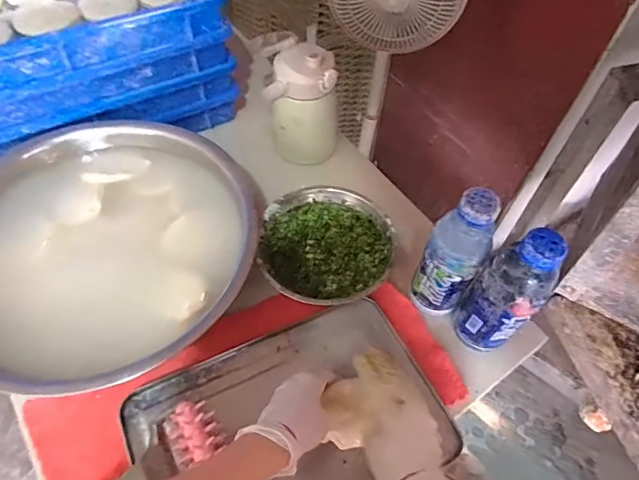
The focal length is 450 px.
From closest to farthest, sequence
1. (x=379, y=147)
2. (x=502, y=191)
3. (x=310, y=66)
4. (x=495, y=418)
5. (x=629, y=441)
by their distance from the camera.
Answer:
(x=629, y=441) < (x=310, y=66) < (x=495, y=418) < (x=502, y=191) < (x=379, y=147)

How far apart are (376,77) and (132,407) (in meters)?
0.92

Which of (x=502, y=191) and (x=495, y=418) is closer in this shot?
(x=495, y=418)

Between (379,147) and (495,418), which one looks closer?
(495,418)

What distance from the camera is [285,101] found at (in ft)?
2.18

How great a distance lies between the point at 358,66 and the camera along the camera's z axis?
135.1cm

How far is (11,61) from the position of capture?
552 millimetres

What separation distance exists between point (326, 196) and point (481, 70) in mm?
796

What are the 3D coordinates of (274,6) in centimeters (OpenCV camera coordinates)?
(-13.6, -70.3, 135.1)

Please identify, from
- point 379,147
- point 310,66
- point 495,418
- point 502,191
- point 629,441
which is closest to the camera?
point 629,441

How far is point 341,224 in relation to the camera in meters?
0.63

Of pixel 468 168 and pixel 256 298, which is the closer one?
pixel 256 298

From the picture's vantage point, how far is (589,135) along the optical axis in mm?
821

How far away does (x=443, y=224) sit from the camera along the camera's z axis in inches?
19.43

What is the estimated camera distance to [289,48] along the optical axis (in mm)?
661

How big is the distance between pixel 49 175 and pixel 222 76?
30.0 cm

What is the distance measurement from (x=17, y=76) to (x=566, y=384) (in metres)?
0.95

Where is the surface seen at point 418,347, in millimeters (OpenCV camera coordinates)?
(131, 142, 583)

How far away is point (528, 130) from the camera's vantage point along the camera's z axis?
3.665 ft

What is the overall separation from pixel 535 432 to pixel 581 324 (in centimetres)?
38.3

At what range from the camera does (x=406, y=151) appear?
4.875 ft

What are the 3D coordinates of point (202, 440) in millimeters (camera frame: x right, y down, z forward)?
(-124, 212, 471)

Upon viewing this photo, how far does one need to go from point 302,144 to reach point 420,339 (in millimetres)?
344
